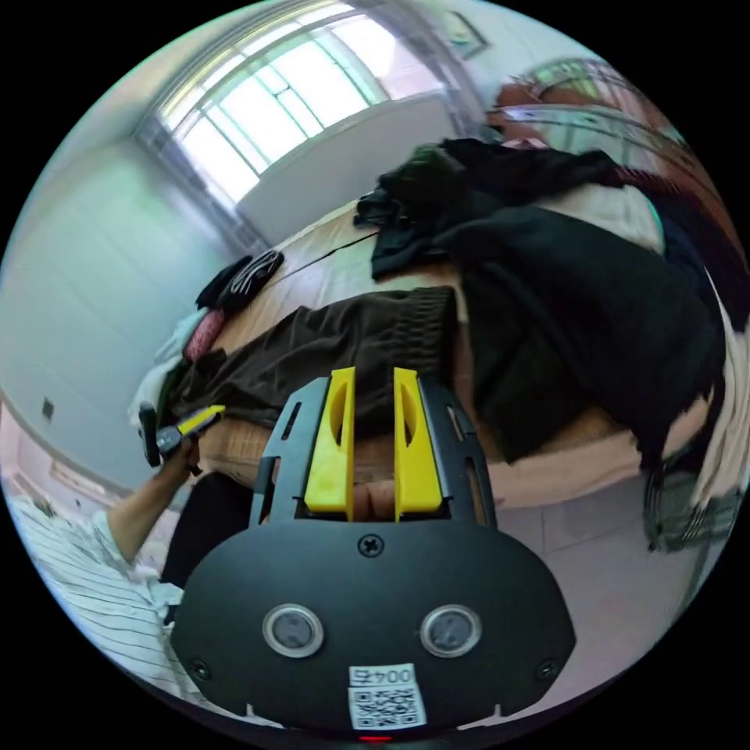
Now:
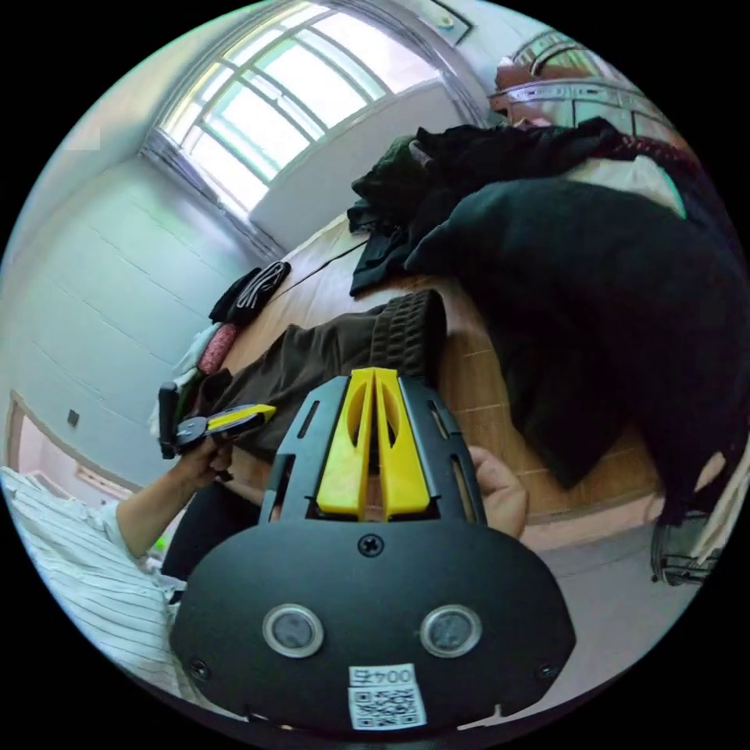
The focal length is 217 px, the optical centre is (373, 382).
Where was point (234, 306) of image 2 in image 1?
[226, 291]
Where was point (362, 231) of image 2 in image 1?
[369, 225]
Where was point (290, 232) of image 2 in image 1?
[275, 226]
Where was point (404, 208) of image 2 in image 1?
[434, 203]
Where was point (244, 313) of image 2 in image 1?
[236, 299]
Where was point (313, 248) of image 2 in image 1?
[309, 240]
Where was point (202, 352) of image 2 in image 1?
[188, 338]
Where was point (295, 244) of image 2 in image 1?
[283, 236]
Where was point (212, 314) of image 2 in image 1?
[200, 300]
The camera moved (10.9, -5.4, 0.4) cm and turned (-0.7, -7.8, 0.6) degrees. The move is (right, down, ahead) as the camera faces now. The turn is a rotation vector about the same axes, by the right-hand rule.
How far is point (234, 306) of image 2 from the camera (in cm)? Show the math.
In image 1: (226, 291)
Lens distortion: too large to triangulate
Estimated depth: about 89.2 cm
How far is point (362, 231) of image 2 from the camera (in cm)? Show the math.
In image 1: (369, 225)
Lens distortion: too large to triangulate
Estimated depth: about 70.8 cm
